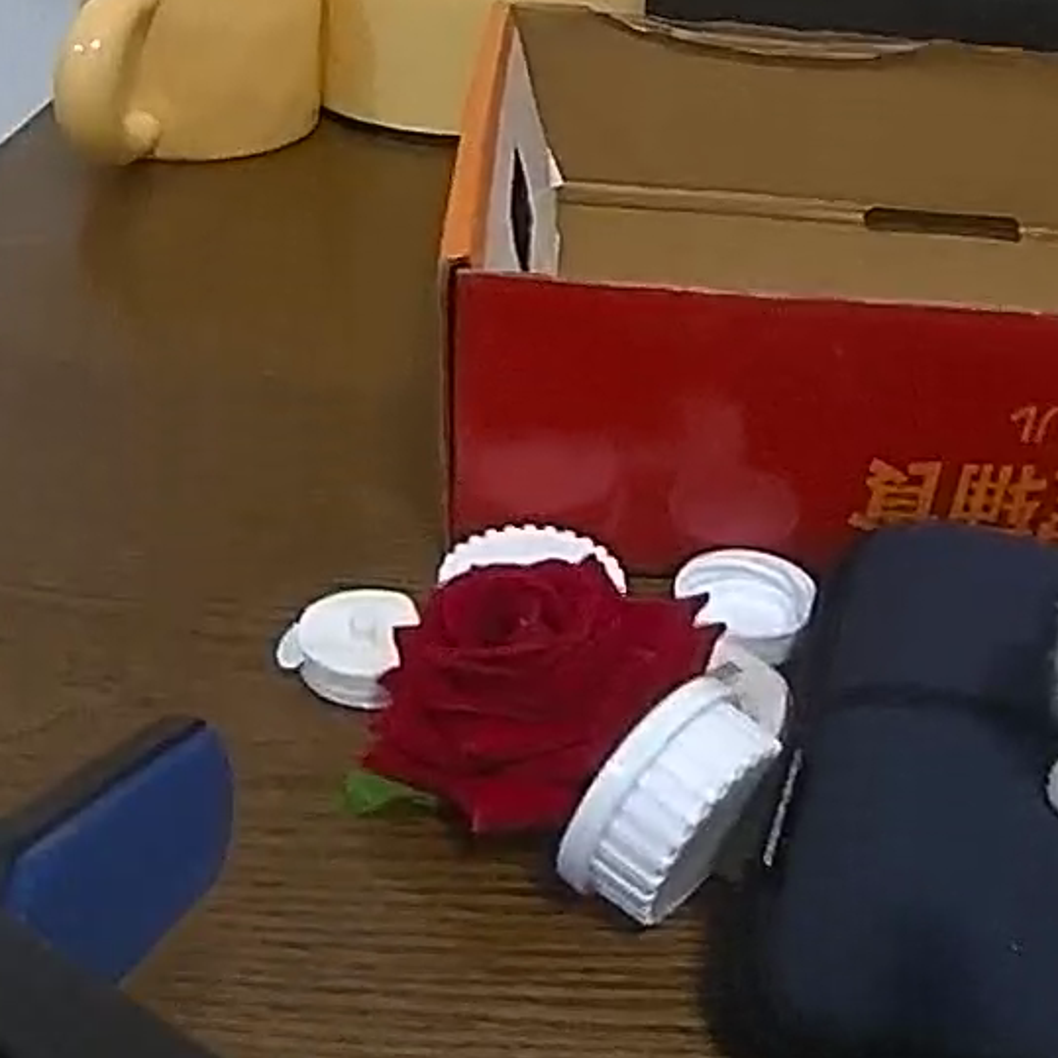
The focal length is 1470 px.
Input: Sweeping the gripper from the image's right edge toward its left edge, which object does it meet first, the round white ribbed lid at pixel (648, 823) or the yellow mug?
Output: The round white ribbed lid
Input: If this photo were rotated 180 degrees, would the yellow mug end up right of centre?
Output: Yes
Input: If each were laid down on its own shelf, which would need the longer shelf, the round white ribbed lid or the yellow mug?
Output: The yellow mug
Input: If a sonar at the camera pinged, whose echo would come back first, the yellow mug or the round white ribbed lid?
Output: The round white ribbed lid
Input: Would the lens need a shorter focus distance for the round white ribbed lid than for the yellow mug?
Output: Yes
